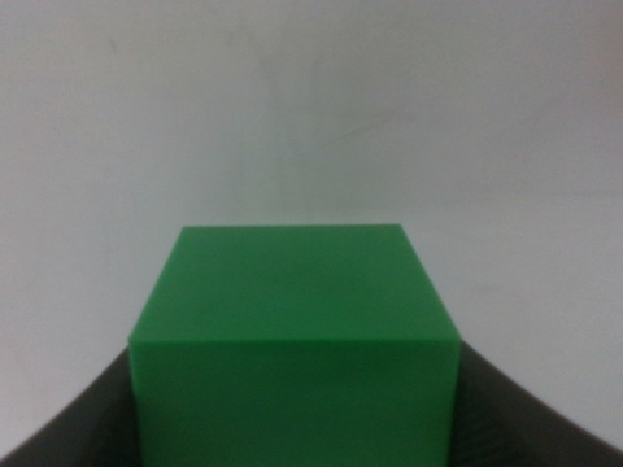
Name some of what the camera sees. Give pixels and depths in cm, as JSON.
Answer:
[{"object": "green cube", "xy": [295, 339], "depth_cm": 9.5}]

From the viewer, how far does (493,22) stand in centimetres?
15.3

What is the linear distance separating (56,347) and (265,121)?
9.3cm

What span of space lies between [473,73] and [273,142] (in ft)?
0.18

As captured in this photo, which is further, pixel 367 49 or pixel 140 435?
pixel 367 49

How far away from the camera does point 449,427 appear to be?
4.00 inches

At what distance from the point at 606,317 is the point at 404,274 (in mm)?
93

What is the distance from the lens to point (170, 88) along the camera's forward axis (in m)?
0.15

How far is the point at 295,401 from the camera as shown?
0.10 metres

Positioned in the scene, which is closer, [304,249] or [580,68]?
[304,249]

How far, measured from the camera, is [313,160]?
16.3 centimetres

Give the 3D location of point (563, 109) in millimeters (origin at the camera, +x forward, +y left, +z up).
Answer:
(163, -68, 33)

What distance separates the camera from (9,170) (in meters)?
0.16

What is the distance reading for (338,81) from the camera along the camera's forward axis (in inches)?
6.18

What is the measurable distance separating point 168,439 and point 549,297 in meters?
0.13

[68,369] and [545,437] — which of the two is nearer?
[545,437]

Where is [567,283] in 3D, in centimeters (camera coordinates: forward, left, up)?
(18.0, -7.6, -1.5)

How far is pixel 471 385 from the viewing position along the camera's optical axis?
0.10 m
